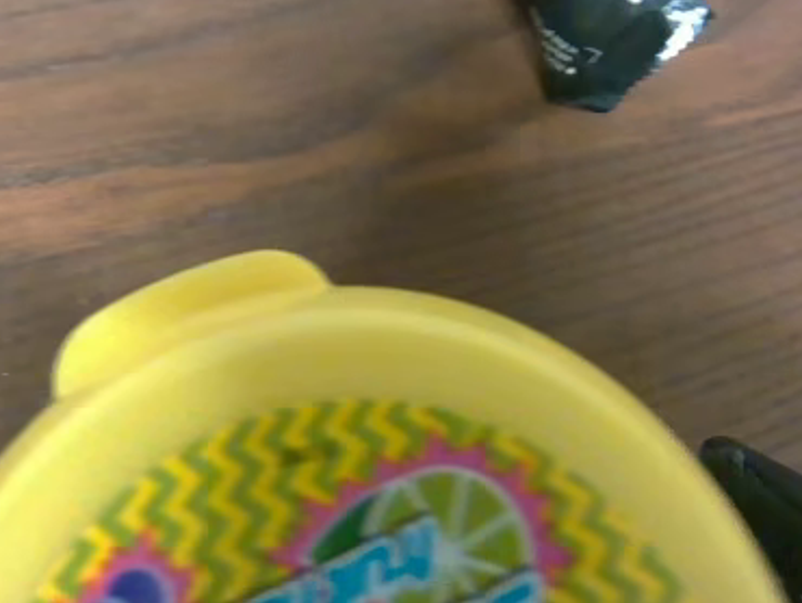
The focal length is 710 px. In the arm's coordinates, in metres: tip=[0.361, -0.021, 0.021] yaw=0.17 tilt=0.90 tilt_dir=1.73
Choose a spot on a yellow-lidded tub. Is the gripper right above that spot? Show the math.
Yellow-lidded tub: pixel (319, 456)
Spot straight below the gripper: (338, 497)
Error right in the image ~ -0.002 m
Error up in the image ~ 0.000 m
Image right, in the arm's axes = (cos(yaw), sin(yaw)) = (cos(0.17), sin(0.17)) = (0.986, 0.169)
Image up, in the arm's axes = (-sin(yaw), cos(yaw)) = (-0.169, 0.986)
Move = error right * image right + error up * image up = -0.002 * (0.986, 0.169) + 0.000 * (-0.169, 0.986) = (-0.002, 0.000) m
Target = tip + move = (0.361, -0.021) + (-0.002, 0.000) = (0.359, -0.021) m
Distance to move = sqrt((-0.002)**2 + 0.000**2) = 0.002 m
Lined up (within 0.02 m)? 0.002 < 0.02, so yes
